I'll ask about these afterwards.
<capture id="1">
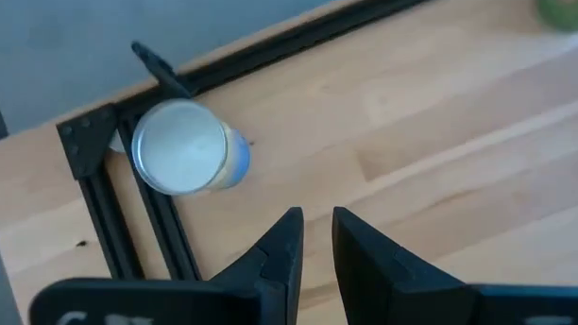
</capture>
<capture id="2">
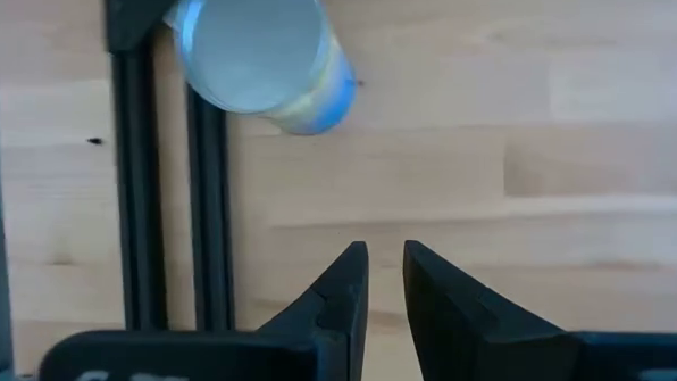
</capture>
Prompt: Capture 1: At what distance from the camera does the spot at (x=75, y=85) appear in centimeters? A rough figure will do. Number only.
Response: 119

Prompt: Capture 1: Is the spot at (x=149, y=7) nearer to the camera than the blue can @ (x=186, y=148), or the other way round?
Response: blue can @ (x=186, y=148)

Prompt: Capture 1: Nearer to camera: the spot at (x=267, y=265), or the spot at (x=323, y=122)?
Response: spot at (x=267, y=265)

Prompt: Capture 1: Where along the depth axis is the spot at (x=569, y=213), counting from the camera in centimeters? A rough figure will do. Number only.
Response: 29

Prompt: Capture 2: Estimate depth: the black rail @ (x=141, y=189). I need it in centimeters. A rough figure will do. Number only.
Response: 26

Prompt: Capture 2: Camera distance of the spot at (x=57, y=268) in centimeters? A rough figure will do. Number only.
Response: 30

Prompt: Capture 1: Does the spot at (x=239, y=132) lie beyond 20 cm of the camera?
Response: Yes

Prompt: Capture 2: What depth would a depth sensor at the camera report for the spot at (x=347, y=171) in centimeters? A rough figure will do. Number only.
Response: 25

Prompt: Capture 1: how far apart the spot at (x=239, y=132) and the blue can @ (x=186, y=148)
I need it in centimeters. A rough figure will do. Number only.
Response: 9

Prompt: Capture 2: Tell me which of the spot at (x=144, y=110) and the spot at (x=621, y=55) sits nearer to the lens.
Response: spot at (x=621, y=55)

